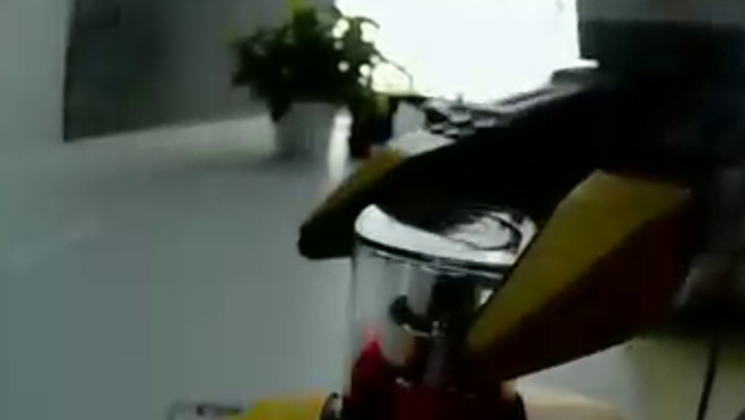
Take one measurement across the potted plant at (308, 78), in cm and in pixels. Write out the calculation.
True span ≈ 26.9 cm
Opposite edges: (267, 107), (371, 36)
Span in pixels = √((371 - 267)² + (107 - 36)²) = 126 px
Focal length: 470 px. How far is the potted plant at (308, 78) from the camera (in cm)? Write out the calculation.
Distance from the camera = focal length × true span / span in pixels = 470 × 26.9 / 126 = 100.3 cm
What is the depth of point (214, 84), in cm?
245.6
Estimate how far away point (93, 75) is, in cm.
250.2
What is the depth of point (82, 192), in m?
0.581
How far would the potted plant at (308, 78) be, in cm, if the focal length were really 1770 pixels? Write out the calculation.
Distance from the camera = focal length × true span / span in pixels = 1770 × 26.9 / 126 = 377.9 cm
